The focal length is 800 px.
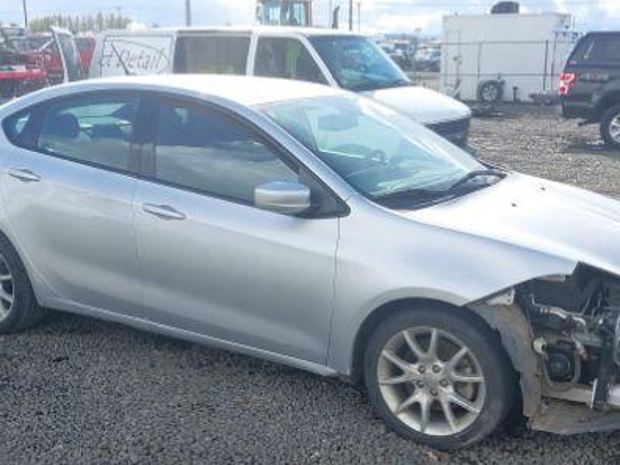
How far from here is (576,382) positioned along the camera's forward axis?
3.58 meters

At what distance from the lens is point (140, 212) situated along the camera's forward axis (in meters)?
4.33

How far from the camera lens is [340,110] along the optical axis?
4738mm

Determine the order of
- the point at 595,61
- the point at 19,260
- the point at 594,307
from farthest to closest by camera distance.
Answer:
1. the point at 595,61
2. the point at 19,260
3. the point at 594,307

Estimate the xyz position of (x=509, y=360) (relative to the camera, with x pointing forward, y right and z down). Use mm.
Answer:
(3518, 880, 566)

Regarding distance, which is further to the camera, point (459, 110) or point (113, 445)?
point (459, 110)

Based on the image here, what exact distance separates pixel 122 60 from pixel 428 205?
7.96 meters

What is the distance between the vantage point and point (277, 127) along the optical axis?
4.13m

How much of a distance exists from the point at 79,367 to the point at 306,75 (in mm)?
5933

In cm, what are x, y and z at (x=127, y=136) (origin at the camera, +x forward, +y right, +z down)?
(454, -102, -53)

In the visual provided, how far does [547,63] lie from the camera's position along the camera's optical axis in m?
23.8

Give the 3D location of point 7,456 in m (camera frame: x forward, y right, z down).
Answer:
(3.70, -1.41, 1.04)

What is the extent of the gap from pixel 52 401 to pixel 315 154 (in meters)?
1.92

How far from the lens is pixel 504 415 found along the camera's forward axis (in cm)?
356

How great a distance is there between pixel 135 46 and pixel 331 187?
7702 mm

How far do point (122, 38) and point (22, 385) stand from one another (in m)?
7.45

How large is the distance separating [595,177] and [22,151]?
844 cm

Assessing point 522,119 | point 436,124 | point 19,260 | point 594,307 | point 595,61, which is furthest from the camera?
point 522,119

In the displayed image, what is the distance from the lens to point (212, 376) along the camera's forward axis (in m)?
4.50

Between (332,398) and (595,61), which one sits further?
(595,61)

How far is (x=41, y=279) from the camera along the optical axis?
483 cm

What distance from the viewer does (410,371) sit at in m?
3.69
